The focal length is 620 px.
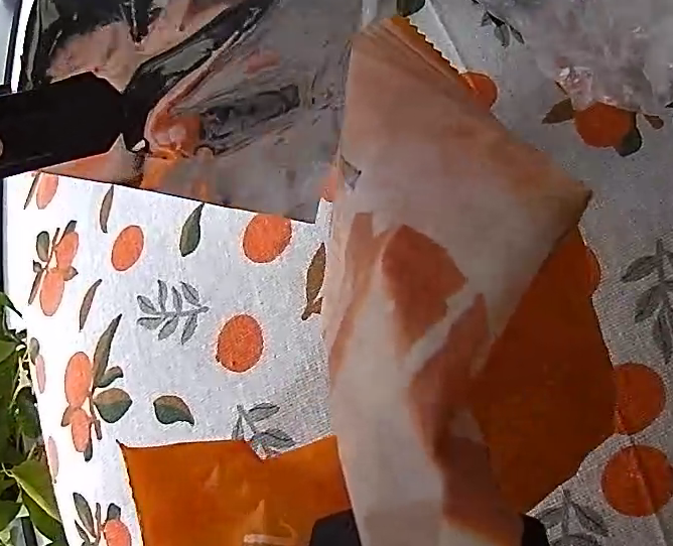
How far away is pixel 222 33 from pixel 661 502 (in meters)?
0.177

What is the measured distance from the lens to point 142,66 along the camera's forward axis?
5.43 inches

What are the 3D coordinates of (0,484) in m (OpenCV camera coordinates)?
(-0.416, 0.243, 0.644)

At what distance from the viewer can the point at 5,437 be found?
2.187 ft

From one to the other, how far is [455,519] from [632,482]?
0.118 m

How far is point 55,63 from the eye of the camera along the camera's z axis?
5.21 inches

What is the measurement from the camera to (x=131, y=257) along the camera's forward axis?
10.96 inches

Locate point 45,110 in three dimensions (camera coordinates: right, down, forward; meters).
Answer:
(-0.066, -0.036, 0.125)

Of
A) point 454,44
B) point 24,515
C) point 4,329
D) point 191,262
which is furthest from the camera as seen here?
point 4,329

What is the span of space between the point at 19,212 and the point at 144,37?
0.260 m

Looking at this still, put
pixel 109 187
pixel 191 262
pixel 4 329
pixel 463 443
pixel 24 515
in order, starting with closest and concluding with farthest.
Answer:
pixel 463 443 → pixel 191 262 → pixel 109 187 → pixel 24 515 → pixel 4 329

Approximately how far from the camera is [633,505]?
0.528ft

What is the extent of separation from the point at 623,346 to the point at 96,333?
22.8cm

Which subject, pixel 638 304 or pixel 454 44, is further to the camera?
pixel 454 44

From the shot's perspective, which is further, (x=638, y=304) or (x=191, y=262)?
(x=191, y=262)

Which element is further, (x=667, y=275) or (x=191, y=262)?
(x=191, y=262)

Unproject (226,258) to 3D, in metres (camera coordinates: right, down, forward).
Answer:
(-0.045, -0.006, 0.249)

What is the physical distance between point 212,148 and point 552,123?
0.385ft

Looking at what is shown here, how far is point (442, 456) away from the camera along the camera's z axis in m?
0.076

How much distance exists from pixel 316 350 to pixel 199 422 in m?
0.059

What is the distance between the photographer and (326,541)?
0.320ft

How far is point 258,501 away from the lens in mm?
135

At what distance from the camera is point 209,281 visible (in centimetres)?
25.0
